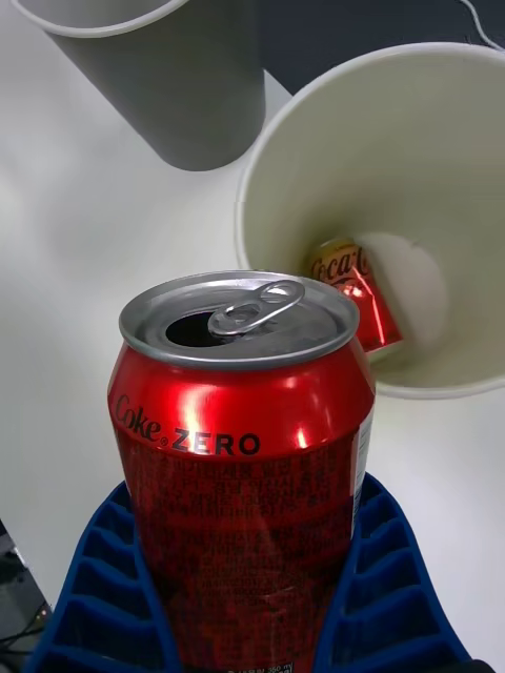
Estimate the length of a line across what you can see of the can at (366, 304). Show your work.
Real size ≈ 12.7 cm
Opposite edges: (322, 244), (398, 346)
Size in pixels = √((398 − 322)² + (346 − 244)²) = 127 px
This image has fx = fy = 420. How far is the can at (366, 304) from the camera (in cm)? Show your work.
Depth = focal length × real size / size in pixels = 420 × 12.7 / 127 = 42.0 cm
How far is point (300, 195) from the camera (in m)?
0.33
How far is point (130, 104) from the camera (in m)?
0.39
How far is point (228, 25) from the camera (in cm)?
33.8
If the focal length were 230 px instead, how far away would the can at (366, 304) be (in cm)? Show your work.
Depth = focal length × real size / size in pixels = 230 × 12.7 / 127 = 23.0 cm
